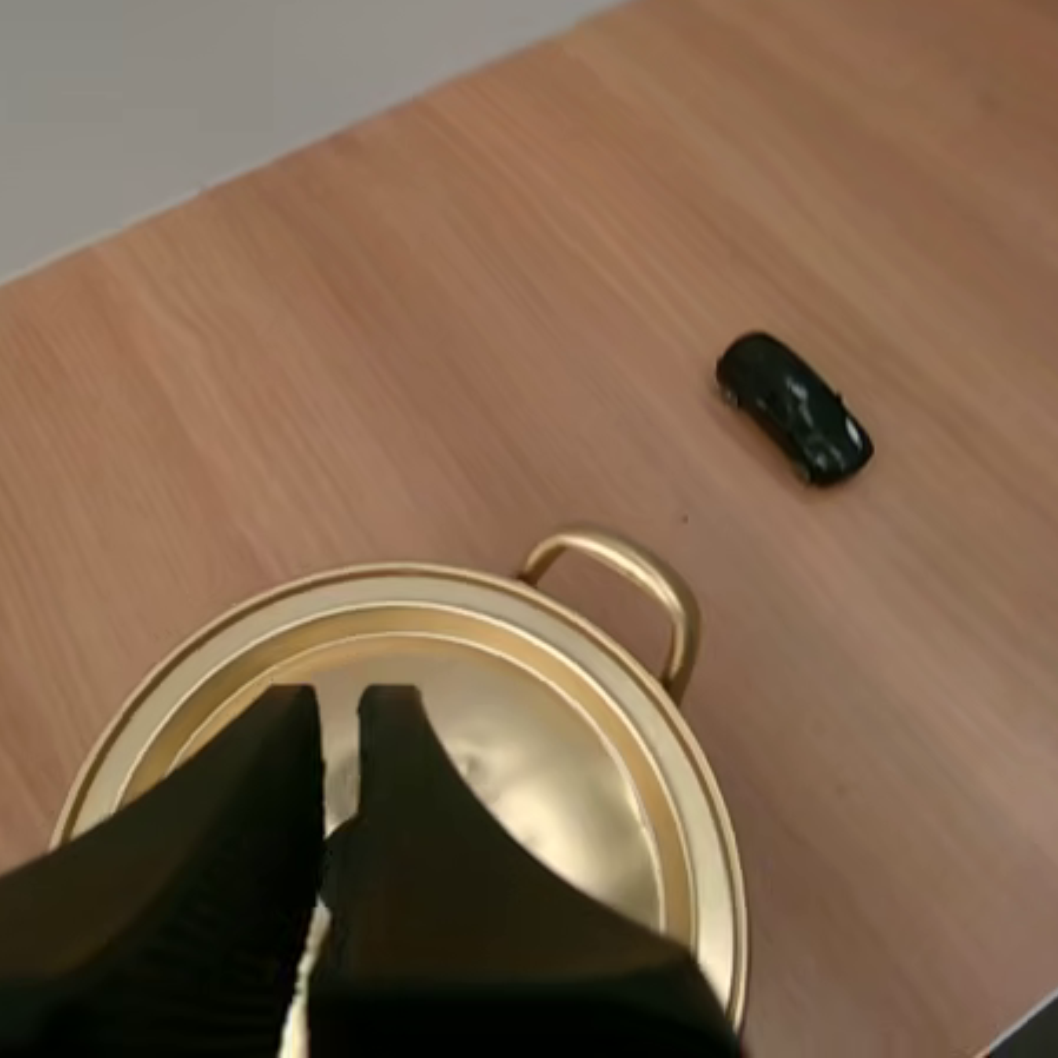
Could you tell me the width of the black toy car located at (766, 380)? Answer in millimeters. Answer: 27 mm
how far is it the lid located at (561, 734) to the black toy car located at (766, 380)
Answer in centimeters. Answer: 17.2 cm
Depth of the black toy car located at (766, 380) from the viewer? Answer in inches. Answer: 13.5 in
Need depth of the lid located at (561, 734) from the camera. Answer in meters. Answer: 0.243 m
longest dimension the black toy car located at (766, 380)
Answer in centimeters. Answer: 6.6 cm
